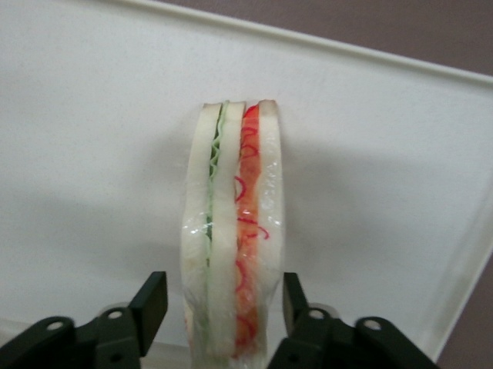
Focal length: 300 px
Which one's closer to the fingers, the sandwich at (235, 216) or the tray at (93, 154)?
sandwich

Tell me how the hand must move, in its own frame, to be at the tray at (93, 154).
left: 9.1 cm, up: 6.9 cm, forward: 4.7 cm

